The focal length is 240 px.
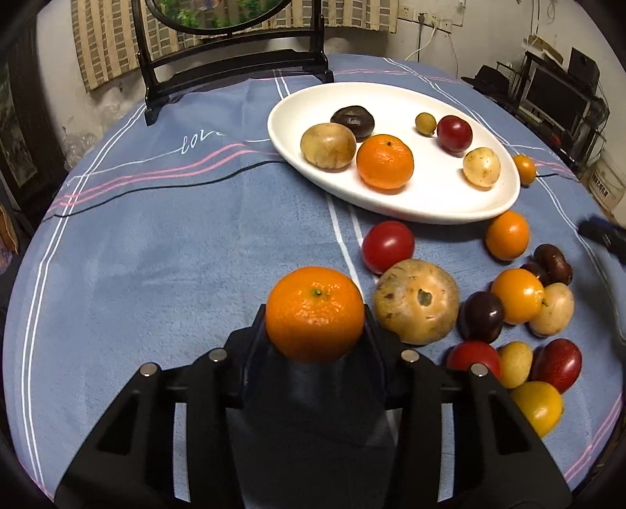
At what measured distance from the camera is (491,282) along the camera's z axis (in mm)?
134

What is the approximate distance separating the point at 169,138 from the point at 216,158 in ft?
0.404

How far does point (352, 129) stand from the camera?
0.206m

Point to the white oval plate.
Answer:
(427,208)

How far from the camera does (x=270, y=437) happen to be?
86mm

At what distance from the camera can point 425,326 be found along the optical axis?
3.77 inches

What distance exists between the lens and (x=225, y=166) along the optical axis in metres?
0.198

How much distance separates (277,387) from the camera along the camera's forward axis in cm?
10.2

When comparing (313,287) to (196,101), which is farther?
(196,101)

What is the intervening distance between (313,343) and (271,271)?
0.062 meters

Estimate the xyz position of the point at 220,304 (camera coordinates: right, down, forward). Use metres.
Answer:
(-0.052, 0.032, 0.127)

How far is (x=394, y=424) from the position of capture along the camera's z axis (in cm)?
9.0

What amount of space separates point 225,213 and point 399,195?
13.2 cm

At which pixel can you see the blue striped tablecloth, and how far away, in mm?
(156, 255), 147 mm

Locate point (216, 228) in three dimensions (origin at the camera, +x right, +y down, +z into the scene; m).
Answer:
(-0.069, -0.014, 0.160)

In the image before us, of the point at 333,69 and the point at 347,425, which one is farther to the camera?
the point at 333,69

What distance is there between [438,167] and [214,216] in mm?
204

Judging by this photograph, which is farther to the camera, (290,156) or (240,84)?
(240,84)

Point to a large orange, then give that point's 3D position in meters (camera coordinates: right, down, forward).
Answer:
(314, 313), at (0.000, 0.025, 0.090)

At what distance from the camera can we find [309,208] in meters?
0.168
